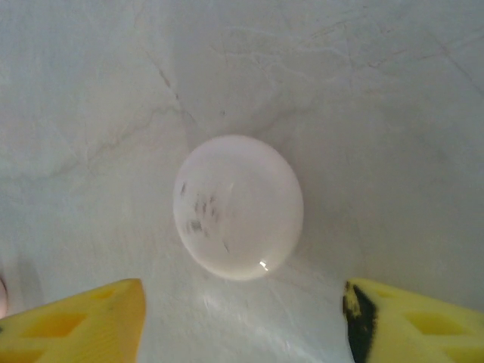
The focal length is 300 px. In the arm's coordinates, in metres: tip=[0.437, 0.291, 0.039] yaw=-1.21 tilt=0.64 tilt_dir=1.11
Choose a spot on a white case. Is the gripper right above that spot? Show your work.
White case: at (237, 205)
Going straight down, the gripper lands at: (268, 275)
Error right in the picture ≈ -0.001 m
Error up in the picture ≈ 0.027 m
Picture right, in the arm's axes = (cos(yaw), sin(yaw)) = (cos(-1.21), sin(-1.21)) = (0.353, -0.936)
Picture up, in the arm's axes = (-sin(yaw), cos(yaw)) = (0.936, 0.353)
Move = error right × picture right + error up × picture up = -0.001 × (0.353, -0.936) + 0.027 × (0.936, 0.353) = (0.025, 0.010) m
Goal = tip + move = (0.437, 0.291) + (0.025, 0.010) = (0.462, 0.301) m
Distance to move = √(0.025² + 0.010²) = 0.027 m
Lined up (within 0.02 m)? 0.027 ≥ 0.02, so no
